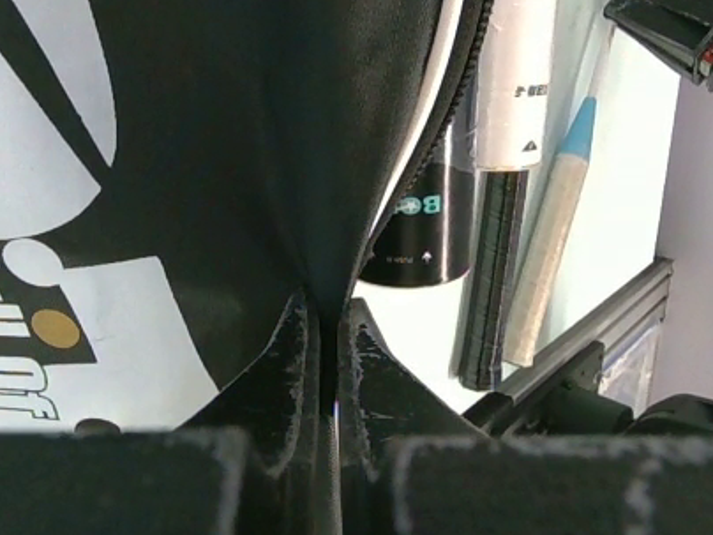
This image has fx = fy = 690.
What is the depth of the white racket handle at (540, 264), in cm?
51.3
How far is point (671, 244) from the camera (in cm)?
81.4
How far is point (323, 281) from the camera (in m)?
0.136
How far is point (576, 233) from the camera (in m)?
0.587
